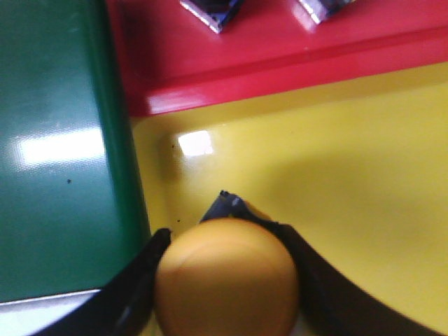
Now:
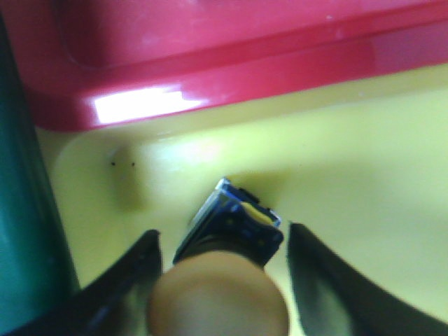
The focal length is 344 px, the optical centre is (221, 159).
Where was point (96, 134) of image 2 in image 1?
[154, 120]
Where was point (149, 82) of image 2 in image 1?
[191, 86]
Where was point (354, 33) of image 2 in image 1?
[320, 56]
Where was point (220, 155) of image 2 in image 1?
[234, 141]
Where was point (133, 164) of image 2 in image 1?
[173, 146]
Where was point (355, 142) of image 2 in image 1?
[327, 132]
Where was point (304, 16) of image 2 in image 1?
[290, 47]
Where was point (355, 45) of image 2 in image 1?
[320, 63]
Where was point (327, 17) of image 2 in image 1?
[305, 48]
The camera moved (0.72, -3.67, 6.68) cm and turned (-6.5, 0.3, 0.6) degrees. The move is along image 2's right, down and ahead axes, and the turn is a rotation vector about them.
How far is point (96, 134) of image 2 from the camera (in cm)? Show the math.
Same point in image 1: (154, 120)
Lens distortion: small
Without the rotation = (154, 120) rotated by (6.5, -0.3, -0.6) degrees = (150, 80)
Shift in x = 150 - 96 = 54 px
Pixels from centre = 150 - 221 = -71 px
Depth = (focal length * move right - pixels from centre * move ahead) / shift = (344 * 0.72 - (-71) * 6.68) / 54 = (247.68 - (-474.28)) / 54 = 721.96 / 54 = 13.4 cm
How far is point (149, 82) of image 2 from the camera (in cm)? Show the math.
Same point in image 1: (191, 86)
Lens distortion: small
Without the rotation = (191, 86) rotated by (6.5, -0.3, -0.6) degrees = (187, 44)
Shift in x = 187 - 149 = 38 px
Pixels from centre = 187 - 221 = -34 px
Depth = (focal length * move right - pixels from centre * move ahead) / shift = (344 * 0.72 - (-34) * 6.68) / 38 = (247.68 - (-227.12)) / 38 = 474.8 / 38 = 12.5 cm
